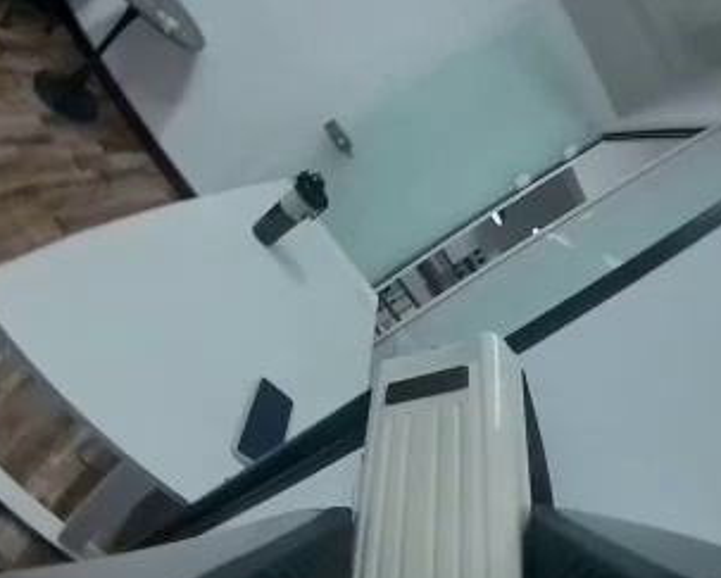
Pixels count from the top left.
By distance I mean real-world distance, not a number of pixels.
Operator: how far the spot at pixel 289,560 from the spot at pixel 419,13
Round it. Tell me briefly.
Robot: Roughly 221 cm in a straight line.
Operator: Checking: how far is the spot at pixel 151,462 from my camera right now? Round it. Tell me briefly.
Robot: Close to 35 cm.
Operator: Checking: how far is the spot at pixel 155,265 from the spot at pixel 115,453? Round it. Answer in a sentence.
Robot: I get 30 cm.
